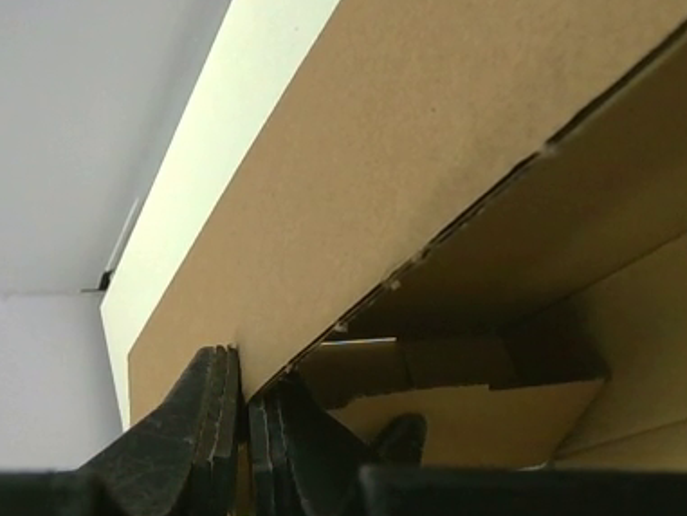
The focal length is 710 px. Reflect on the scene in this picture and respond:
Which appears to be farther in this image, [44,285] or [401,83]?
[44,285]

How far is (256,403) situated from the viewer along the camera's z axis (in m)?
0.119

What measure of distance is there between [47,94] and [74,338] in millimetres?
403

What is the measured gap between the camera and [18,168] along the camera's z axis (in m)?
0.721

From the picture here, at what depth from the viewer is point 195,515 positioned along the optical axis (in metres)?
0.067

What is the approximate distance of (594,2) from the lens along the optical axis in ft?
0.258

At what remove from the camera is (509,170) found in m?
0.085

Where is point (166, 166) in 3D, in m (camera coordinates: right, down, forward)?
(-0.186, -0.096, 0.731)

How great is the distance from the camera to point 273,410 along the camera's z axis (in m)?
0.105

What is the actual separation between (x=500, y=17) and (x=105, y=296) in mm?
919

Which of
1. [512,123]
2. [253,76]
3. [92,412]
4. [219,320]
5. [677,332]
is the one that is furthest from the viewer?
[92,412]

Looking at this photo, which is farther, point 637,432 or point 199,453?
point 637,432

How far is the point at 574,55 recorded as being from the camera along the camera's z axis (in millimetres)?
80

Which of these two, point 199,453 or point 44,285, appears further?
point 44,285

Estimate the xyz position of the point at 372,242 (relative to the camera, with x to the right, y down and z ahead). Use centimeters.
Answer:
(0.4, -0.2, 10.7)

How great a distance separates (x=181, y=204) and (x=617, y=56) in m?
0.654

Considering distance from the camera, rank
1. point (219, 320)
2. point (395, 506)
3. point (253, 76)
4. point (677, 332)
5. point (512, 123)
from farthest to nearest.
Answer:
point (253, 76)
point (677, 332)
point (219, 320)
point (512, 123)
point (395, 506)

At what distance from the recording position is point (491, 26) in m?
0.092

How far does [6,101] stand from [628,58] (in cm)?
67.3

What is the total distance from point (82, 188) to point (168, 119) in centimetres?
14.2

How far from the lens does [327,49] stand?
13.1 centimetres

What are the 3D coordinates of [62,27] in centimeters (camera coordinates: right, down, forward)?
(-24.5, -20.1, 59.0)

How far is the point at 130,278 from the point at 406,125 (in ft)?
2.578
